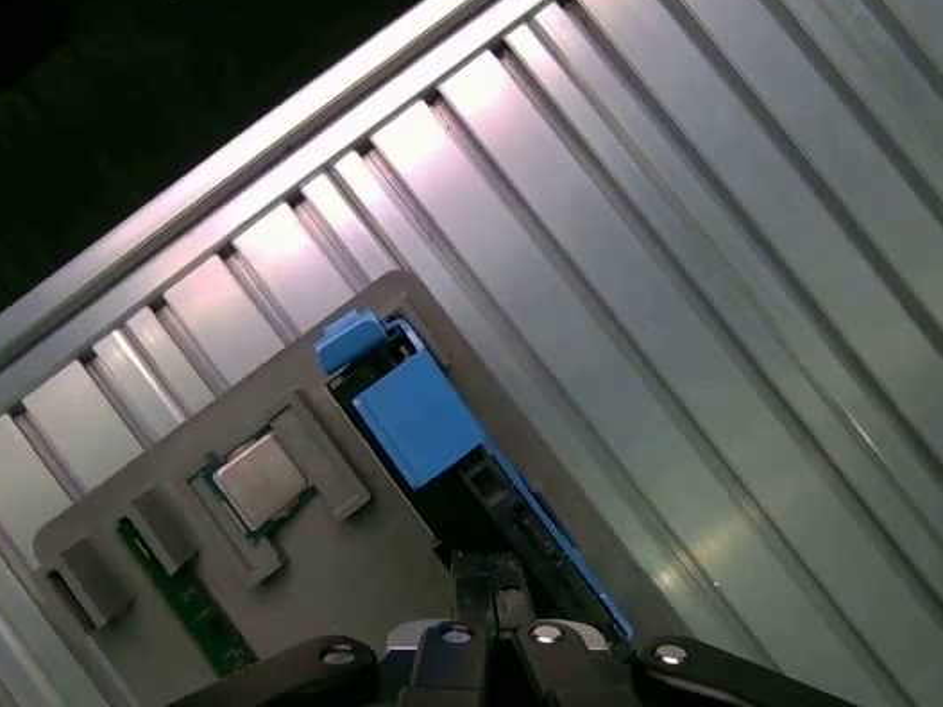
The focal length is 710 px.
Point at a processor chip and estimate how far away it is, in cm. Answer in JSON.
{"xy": [260, 484], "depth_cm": 30.1}
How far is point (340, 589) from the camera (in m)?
0.308
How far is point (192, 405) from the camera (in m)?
0.319
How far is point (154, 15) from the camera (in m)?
1.153
